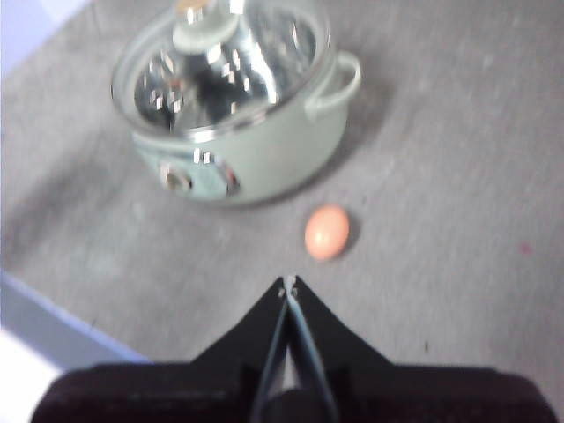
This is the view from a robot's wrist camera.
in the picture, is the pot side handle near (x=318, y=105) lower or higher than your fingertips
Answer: higher
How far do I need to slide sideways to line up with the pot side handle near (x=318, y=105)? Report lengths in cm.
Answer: right: 2.8 cm
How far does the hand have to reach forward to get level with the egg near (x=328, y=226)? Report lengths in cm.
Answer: ~24.5 cm
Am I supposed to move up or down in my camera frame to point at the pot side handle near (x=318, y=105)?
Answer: up
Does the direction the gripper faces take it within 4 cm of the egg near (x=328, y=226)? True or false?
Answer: false
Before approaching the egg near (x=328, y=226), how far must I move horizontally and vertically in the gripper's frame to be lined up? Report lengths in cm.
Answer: right: 4.0 cm, then down: 8.5 cm
